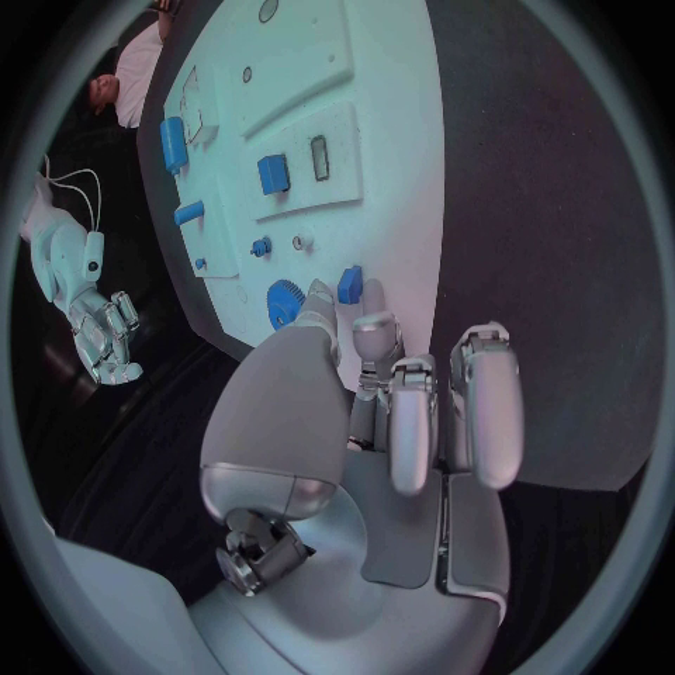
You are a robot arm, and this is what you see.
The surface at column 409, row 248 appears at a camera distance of 4.9 inches.
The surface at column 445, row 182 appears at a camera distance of 3.6 inches.
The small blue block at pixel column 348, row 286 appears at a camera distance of 5.3 inches.
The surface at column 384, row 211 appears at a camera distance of 4.7 inches.
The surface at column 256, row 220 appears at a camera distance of 6.9 inches.
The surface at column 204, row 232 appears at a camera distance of 8.5 inches.
